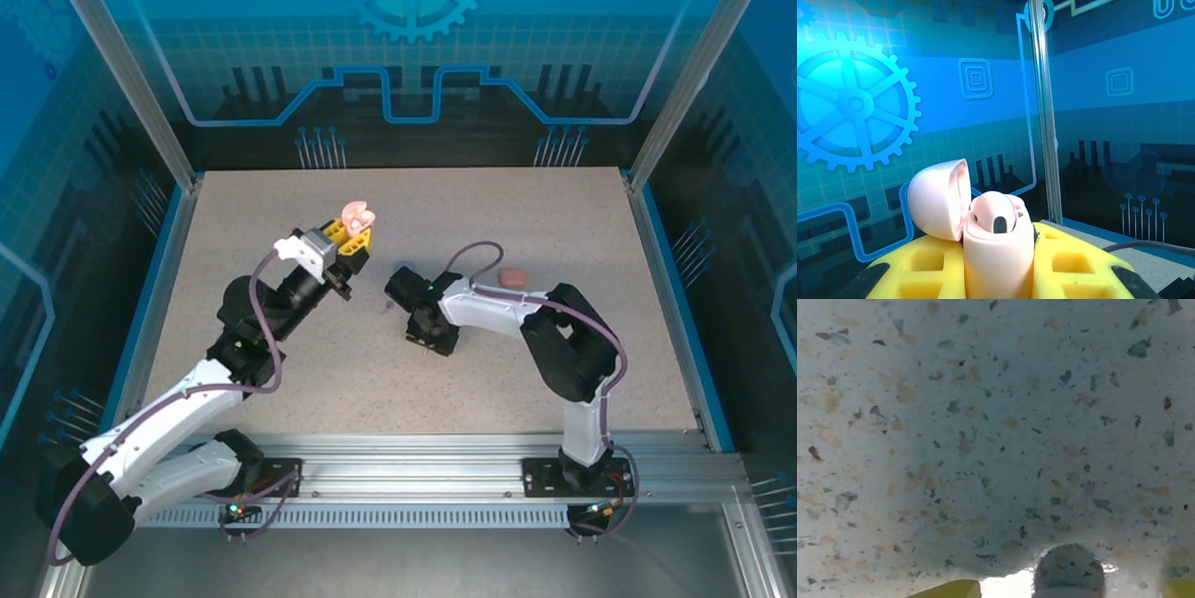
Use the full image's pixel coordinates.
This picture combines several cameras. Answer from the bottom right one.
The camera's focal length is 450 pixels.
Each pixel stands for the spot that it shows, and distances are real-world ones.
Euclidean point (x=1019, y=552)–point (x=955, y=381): 3.9 cm
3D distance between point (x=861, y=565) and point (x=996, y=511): 3.5 cm
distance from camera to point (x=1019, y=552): 10.0 cm
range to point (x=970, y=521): 10.0 cm
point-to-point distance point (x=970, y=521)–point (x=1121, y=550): 3.3 cm
